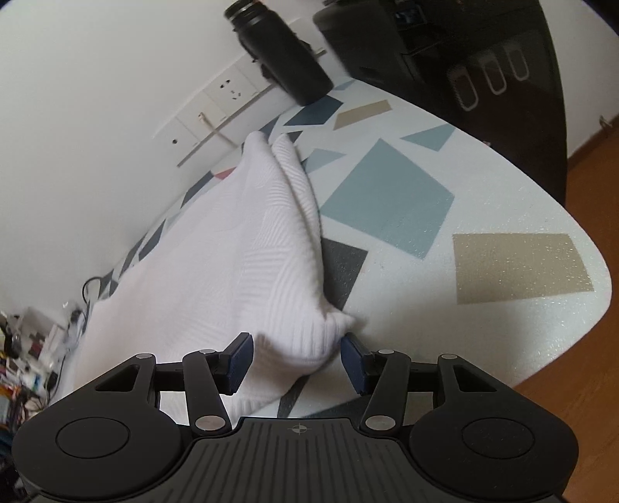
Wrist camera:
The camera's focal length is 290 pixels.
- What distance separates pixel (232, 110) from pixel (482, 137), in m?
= 0.494
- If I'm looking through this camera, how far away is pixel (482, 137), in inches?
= 13.9
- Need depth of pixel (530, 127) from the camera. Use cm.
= 33.5
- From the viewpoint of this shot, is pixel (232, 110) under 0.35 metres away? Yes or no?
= no
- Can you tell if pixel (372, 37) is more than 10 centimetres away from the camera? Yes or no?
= yes
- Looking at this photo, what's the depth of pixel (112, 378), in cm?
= 7.2
